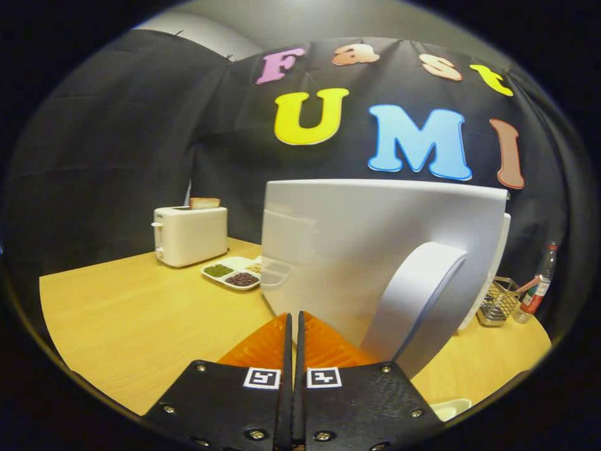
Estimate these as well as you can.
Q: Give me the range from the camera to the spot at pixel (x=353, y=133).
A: approximately 59.4 centimeters
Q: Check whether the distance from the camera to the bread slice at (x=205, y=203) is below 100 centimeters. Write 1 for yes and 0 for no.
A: 1
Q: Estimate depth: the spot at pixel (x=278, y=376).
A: approximately 6.1 centimeters
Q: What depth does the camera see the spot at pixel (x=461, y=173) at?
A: approximately 45.7 centimeters
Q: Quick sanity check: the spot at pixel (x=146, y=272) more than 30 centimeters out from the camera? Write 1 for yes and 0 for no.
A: 1
